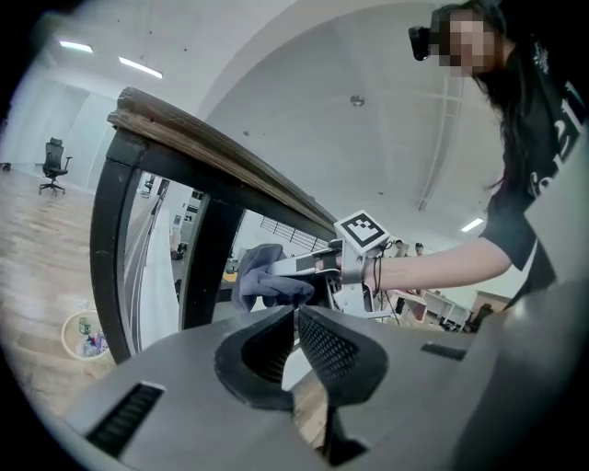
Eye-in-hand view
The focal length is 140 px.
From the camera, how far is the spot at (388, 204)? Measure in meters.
about 5.007 meters
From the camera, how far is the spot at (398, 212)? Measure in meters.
about 4.927 meters
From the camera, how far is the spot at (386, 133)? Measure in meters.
about 2.374 meters
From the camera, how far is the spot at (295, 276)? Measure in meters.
about 0.208 meters
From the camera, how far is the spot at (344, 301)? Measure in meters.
about 0.178 meters
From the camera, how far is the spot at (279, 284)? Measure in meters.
about 0.192 meters
